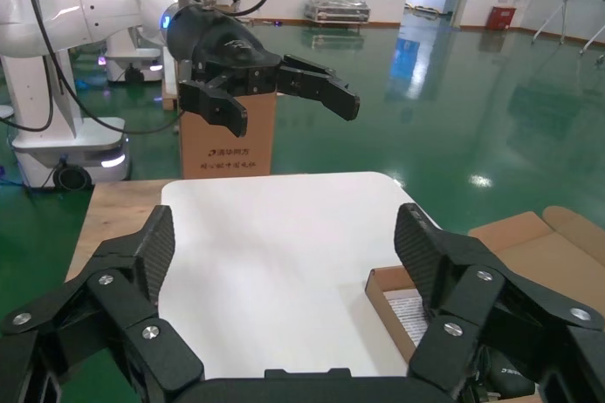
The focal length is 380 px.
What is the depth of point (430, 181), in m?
2.701
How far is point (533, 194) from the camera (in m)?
2.560
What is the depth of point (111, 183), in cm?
224.3
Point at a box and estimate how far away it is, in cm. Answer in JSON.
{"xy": [219, 154], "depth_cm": 180.9}
